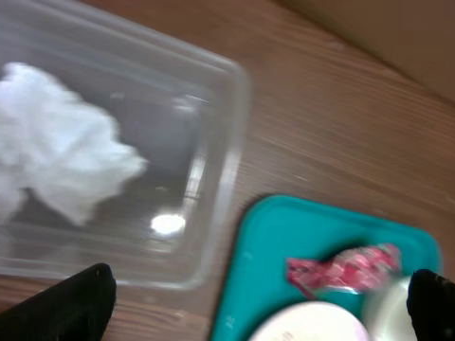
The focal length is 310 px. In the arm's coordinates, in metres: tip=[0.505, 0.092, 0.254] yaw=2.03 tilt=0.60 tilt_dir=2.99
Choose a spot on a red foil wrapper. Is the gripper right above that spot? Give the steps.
Red foil wrapper: at (359, 270)
Going straight down, the gripper lands at: (175, 206)
Error right in the image: about 0.214 m
Error up in the image: about -0.080 m
Image right, in the arm's axes = (cos(yaw), sin(yaw)) = (cos(2.03), sin(2.03)) = (-0.443, 0.896)
Image up, in the arm's axes = (-sin(yaw), cos(yaw)) = (-0.896, -0.443)
Move = error right * image right + error up * image up = 0.214 * (-0.443, 0.896) + (-0.080) * (-0.896, -0.443) = (-0.023, 0.227) m
New position = tip + move = (0.505, 0.092) + (-0.023, 0.227) = (0.482, 0.319) m
Length of the move = sqrt((-0.023)^2 + 0.227^2) = 0.228 m
Lined up (within 0.02 m)? 0.228 >= 0.02, so no
